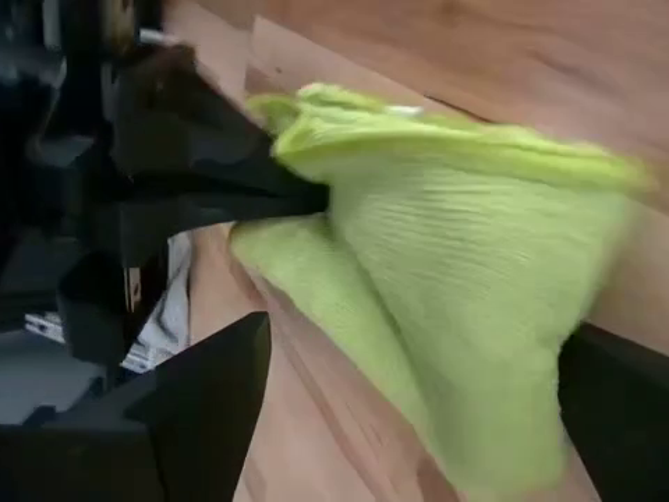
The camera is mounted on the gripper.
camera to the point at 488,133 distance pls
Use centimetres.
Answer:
9.0
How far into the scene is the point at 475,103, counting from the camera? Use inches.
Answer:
4.0
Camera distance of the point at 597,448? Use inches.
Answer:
3.1
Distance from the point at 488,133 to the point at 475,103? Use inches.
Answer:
0.6
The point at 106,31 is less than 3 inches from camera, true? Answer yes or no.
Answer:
No
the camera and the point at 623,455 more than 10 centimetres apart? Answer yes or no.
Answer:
No
